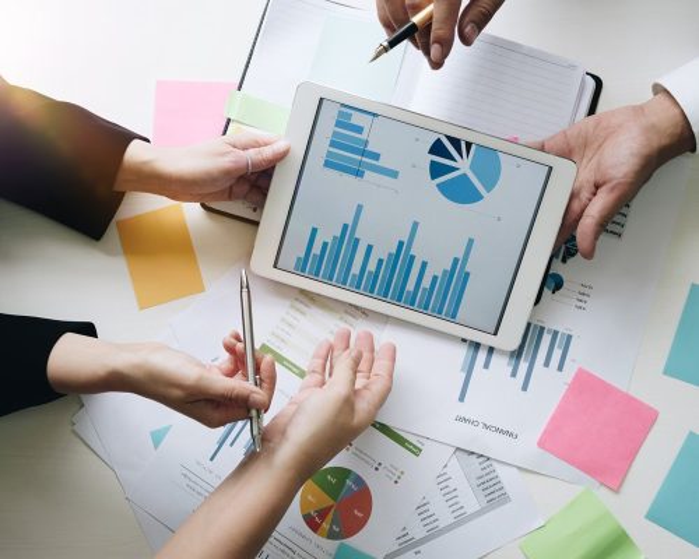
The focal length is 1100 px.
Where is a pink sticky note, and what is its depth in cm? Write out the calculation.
Location: (597, 428)
Edge pixels: (564, 394), (631, 463)
Size in the image = √((631 − 564)² + (463 − 394)²) = 96 px
Actual size ≈ 8.0 cm
Distance = focal length × actual size / size in the image = 1100 × 8.0 / 96 = 91.7 cm
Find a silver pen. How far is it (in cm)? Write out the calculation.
Location: (250, 358)
Edge pixels: (243, 269), (257, 450)
Size in the image = √((257 − 243)² + (450 − 269)²) = 182 px
Actual size ≈ 14.0 cm
Distance = focal length × actual size / size in the image = 1100 × 14.0 / 182 = 84.6 cm
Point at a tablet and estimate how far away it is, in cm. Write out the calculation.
Location: (411, 217)
Edge pixels: (274, 175), (548, 256)
Size in the image = √((548 − 274)² + (256 − 175)²) = 286 px
Actual size ≈ 23.7 cm
Distance = focal length × actual size / size in the image = 1100 × 23.7 / 286 = 91.2 cm
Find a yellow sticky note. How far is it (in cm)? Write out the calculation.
Location: (160, 256)
Edge pixels: (148, 211), (172, 299)
Size in the image = √((172 − 148)² + (299 − 211)²) = 91 px
Actual size ≈ 7.9 cm
Distance = focal length × actual size / size in the image = 1100 × 7.9 / 91 = 95.5 cm
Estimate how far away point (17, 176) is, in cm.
93.4
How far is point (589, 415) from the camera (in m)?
0.923
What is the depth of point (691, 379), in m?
0.920
